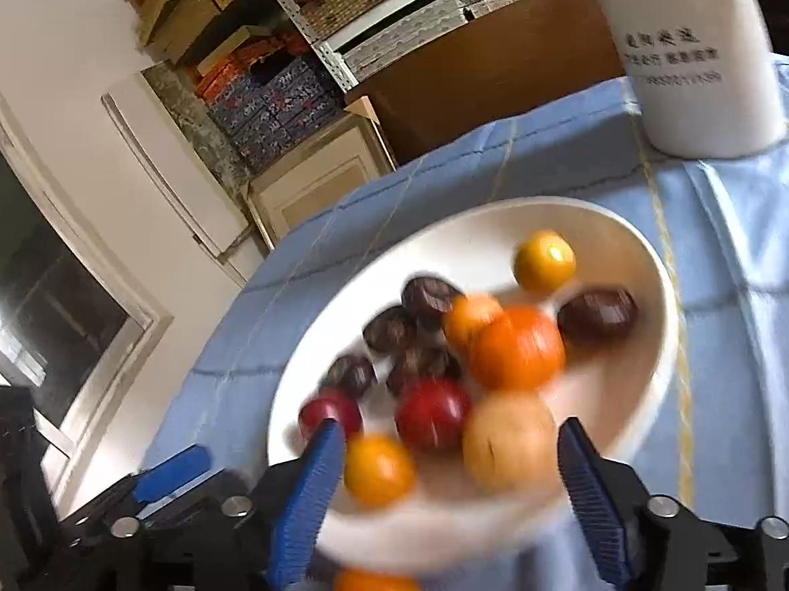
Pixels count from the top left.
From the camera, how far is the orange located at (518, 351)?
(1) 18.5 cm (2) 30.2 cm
1
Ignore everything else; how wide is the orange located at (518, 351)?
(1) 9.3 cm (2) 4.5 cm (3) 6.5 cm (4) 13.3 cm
2
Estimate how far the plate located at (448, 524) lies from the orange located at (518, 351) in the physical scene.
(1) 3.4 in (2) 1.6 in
1
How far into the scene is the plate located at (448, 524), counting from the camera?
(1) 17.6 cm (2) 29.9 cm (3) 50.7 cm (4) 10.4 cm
1
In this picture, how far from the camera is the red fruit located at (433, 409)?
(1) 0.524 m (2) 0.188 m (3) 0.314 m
2
